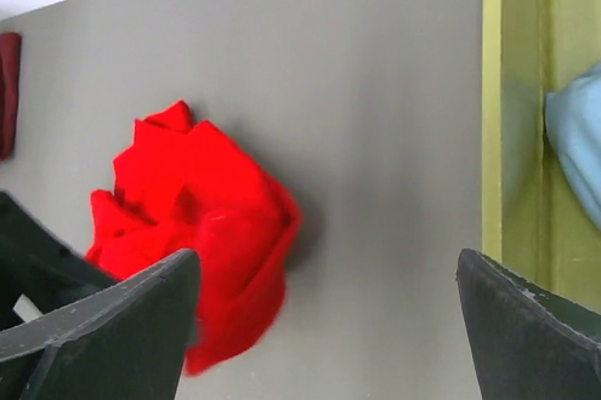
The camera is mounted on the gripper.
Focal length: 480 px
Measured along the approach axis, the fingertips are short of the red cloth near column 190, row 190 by 0.219 meters.
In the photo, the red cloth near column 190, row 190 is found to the left of the gripper.
